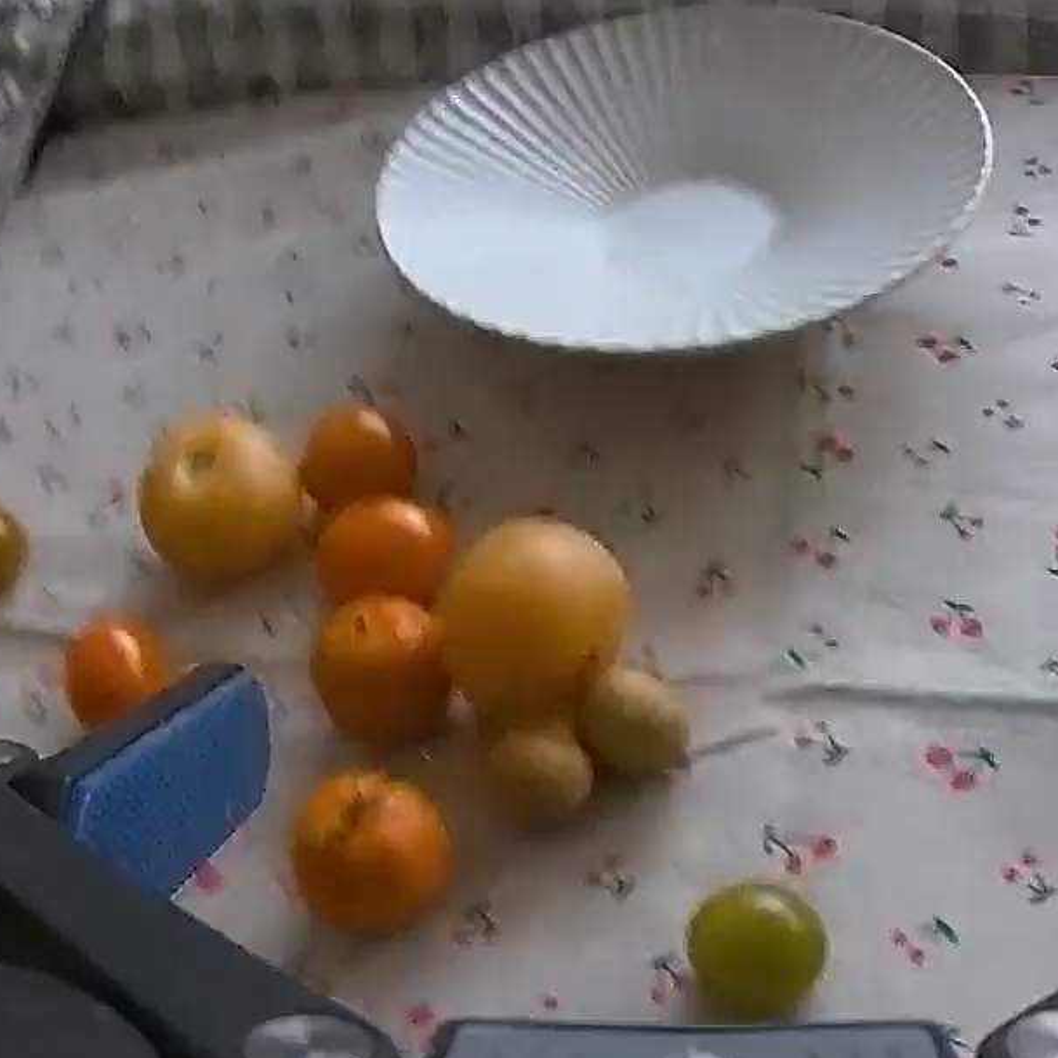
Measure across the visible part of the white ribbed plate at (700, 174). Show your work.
True span ≈ 21.1 cm
Edge pixels: (377, 214), (990, 146)
Span in pixels = sqrt((990 - 377)^2 + (214 - 146)^2) = 617 px
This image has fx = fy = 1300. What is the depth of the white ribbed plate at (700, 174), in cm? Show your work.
Depth = focal length * true span / span in pixels = 1300 * 21.1 / 617 = 44.5 cm
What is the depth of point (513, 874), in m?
0.294
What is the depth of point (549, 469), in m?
0.396
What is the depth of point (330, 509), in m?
0.382
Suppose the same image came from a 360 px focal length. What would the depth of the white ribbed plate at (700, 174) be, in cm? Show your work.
Depth = focal length * true span / span in pixels = 360 * 21.1 / 617 = 12.3 cm
